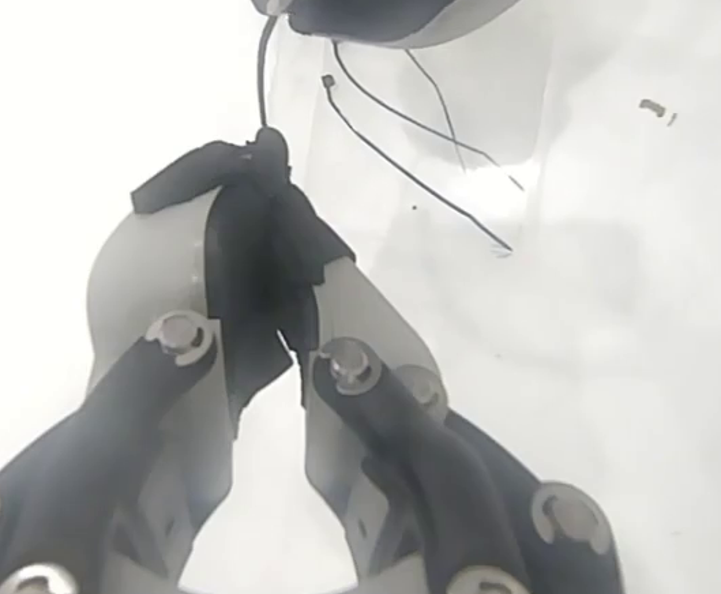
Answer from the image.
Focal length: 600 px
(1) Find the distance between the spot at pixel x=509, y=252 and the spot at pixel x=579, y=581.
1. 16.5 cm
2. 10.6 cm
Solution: 1
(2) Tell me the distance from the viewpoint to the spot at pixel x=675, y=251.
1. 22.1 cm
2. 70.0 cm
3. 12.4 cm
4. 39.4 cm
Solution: 1
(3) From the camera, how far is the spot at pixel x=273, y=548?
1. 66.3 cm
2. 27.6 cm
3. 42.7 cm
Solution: 2
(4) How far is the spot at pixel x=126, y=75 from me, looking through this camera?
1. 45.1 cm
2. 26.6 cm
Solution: 2
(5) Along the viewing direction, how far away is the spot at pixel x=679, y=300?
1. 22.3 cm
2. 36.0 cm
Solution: 1
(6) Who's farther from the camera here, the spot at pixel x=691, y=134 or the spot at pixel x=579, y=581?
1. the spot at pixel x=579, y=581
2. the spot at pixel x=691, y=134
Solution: 2
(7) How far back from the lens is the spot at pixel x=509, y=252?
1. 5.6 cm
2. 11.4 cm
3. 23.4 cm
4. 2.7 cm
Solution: 3
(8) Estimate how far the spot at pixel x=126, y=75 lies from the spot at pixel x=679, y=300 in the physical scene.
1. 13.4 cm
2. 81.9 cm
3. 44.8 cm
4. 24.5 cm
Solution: 4
